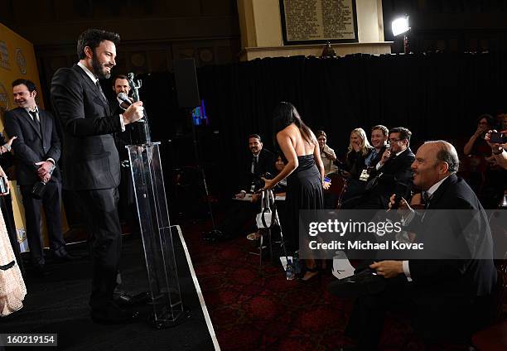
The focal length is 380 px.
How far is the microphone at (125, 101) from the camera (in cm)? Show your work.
Edges: (118, 93), (131, 105)
Physical size across the line of sight ~ 9.4 cm
Size in the image = sqrt((131 - 118)**2 + (105 - 93)**2) = 18 px
Distance from the camera = focal length * physical size / size in the image = 380 * 9.4 / 18 = 198.4 cm
